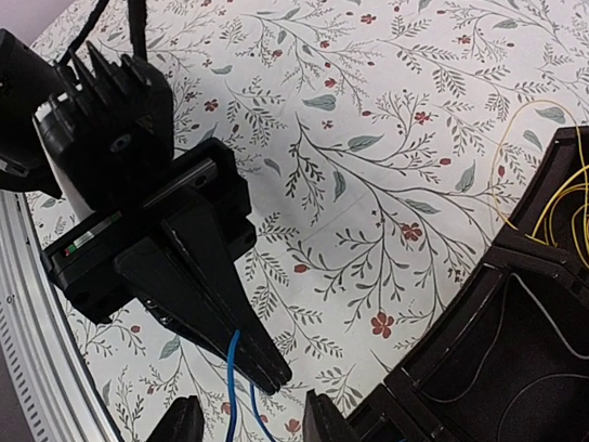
In this image, how far are the gripper's fingertips from the divided black tray at (523, 359)? A rough figure will do.
Answer:
Something like 9 in.
